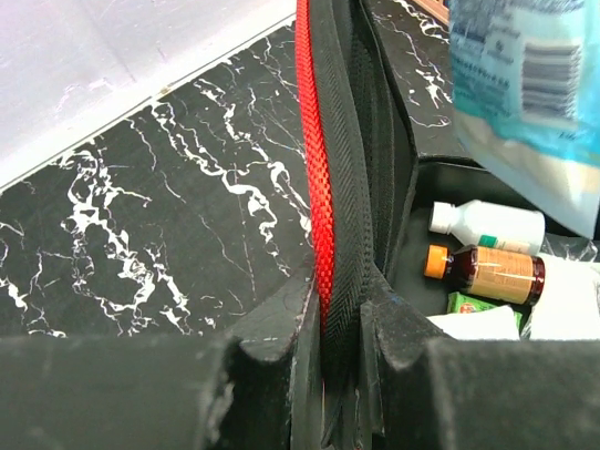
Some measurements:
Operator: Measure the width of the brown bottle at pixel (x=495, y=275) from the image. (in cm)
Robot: Something like 4.4 centimetres.
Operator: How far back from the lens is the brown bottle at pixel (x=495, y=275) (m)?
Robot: The depth is 0.373 metres.
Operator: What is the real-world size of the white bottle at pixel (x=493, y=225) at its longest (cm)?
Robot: My estimate is 10.1 centimetres.
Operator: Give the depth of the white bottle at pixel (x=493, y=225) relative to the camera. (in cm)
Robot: The depth is 39.4 centimetres.
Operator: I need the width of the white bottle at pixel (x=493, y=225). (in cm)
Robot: About 3.9 centimetres.
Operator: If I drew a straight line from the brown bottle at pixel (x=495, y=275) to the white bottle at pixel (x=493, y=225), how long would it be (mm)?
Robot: Straight line: 47 millimetres.
